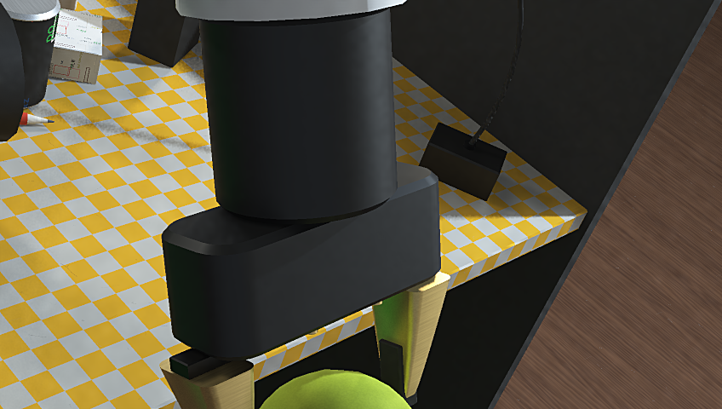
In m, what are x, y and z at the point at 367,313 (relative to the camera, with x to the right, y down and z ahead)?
(0.006, 0.102, 1.038)

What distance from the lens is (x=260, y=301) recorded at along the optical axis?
0.380m

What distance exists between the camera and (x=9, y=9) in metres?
1.042

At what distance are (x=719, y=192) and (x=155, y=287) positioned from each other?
2.662 metres

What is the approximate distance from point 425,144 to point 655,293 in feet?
5.431

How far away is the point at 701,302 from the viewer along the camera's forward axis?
9.272ft

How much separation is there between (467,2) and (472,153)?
0.709 ft

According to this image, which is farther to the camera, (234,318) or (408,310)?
(408,310)

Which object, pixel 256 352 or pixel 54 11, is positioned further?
pixel 54 11

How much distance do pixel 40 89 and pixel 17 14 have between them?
0.093 m

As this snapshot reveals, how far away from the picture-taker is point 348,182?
38.4cm

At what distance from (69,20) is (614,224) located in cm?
206.4

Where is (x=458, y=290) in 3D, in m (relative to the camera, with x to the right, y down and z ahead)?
(0.129, 0.114, 1.470)

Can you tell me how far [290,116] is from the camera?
1.221 feet

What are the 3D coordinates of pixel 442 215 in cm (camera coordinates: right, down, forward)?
(8.7, 1.1, 119.8)

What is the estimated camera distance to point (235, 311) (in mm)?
376

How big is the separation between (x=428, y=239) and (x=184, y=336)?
10.4 centimetres

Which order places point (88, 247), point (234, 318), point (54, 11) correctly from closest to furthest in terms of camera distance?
point (234, 318) → point (88, 247) → point (54, 11)

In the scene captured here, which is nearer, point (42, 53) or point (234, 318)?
point (234, 318)

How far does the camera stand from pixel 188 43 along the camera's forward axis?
1.281 metres

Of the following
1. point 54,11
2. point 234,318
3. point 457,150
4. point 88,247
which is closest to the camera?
point 234,318

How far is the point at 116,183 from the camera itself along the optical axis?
1.068 m

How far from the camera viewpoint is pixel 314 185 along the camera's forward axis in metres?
0.380
